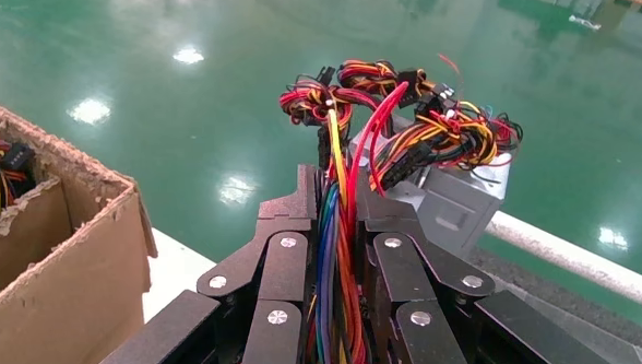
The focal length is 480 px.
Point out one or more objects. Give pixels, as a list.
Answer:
- wires [331,267]

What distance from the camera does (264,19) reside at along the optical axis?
112.26 inches

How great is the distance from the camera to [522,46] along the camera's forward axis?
345.4cm

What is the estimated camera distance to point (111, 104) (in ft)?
6.508

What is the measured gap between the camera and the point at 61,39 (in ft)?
7.405

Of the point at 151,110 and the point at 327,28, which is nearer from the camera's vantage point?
the point at 151,110

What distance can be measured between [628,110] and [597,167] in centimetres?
80.5

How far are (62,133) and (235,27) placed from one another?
1240mm

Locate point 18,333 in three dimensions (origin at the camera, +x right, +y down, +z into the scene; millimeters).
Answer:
(-217, 109, 331)

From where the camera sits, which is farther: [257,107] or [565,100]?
[565,100]

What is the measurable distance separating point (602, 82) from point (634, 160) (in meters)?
0.882

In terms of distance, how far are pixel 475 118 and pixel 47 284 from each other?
13.94 inches

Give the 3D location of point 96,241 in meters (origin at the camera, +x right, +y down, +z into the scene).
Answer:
(-0.179, 0.047, 0.371)

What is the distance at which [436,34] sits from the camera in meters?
3.293

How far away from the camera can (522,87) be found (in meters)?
2.980

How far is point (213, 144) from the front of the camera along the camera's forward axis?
1.912m

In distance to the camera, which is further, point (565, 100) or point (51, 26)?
point (565, 100)

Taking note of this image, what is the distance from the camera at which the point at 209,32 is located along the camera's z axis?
8.527ft
